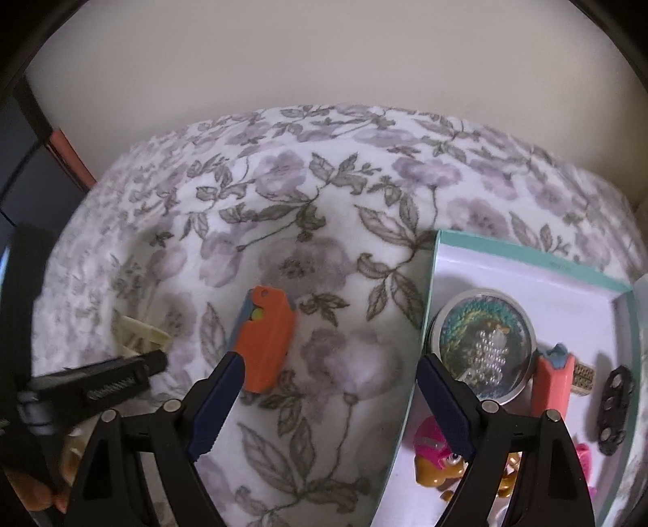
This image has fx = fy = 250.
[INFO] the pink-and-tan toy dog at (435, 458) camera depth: 9.1 cm
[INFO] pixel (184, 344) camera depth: 18.1 cm
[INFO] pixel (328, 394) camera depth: 14.9 cm
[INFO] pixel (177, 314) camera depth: 19.5 cm
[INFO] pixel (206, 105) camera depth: 38.7 cm
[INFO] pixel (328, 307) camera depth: 17.6 cm
